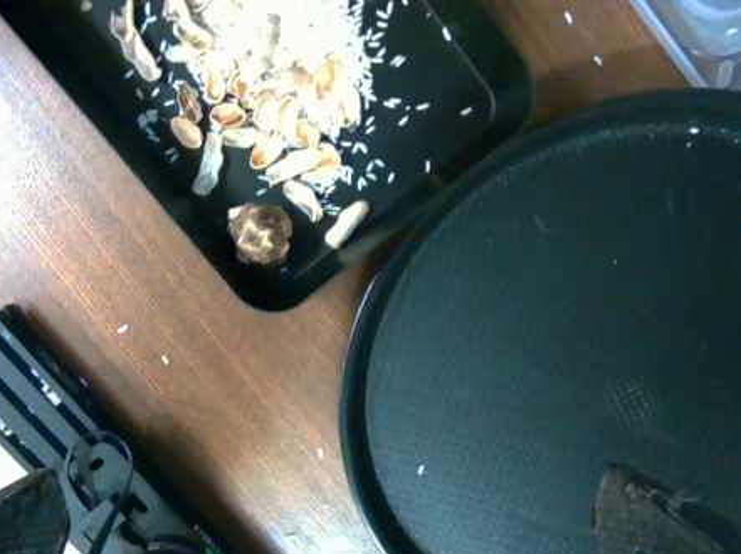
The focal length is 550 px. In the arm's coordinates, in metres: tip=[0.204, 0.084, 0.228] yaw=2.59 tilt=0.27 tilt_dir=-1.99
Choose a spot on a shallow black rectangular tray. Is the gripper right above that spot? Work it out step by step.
Shallow black rectangular tray: pixel (462, 73)
Where the gripper would land: (349, 285)
Offset right in the image ≈ 0.062 m
Offset up in the image ≈ 0.120 m
Image right, in the arm's axes = (cos(yaw), sin(yaw)) = (cos(2.59), sin(2.59)) = (-0.852, 0.524)
Image up, in the arm's axes = (-sin(yaw), cos(yaw)) = (-0.524, -0.852)
Move = offset right * image right + offset up * image up = 0.062 * (-0.852, 0.524) + 0.120 * (-0.524, -0.852) = (-0.116, -0.070) m
Goal = tip + move = (0.204, 0.084) + (-0.116, -0.070) = (0.088, 0.014) m
Length of the move = sqrt((-0.116)^2 + (-0.070)^2) = 0.135 m
Lined up (within 0.02 m)? 0.135 >= 0.02, so no
